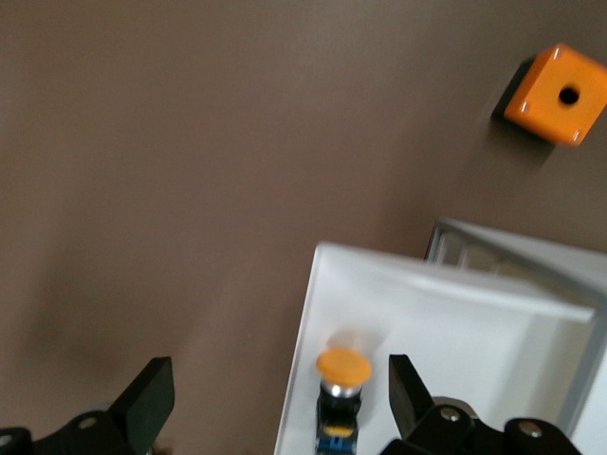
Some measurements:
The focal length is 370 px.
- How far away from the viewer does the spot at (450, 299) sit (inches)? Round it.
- 10 in
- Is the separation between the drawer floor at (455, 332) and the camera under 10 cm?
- No
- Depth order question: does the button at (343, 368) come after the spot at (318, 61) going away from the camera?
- No
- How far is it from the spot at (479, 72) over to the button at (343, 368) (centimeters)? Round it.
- 38 cm
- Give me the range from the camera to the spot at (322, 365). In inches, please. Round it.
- 10 in
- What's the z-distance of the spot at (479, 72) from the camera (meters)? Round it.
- 0.43 m
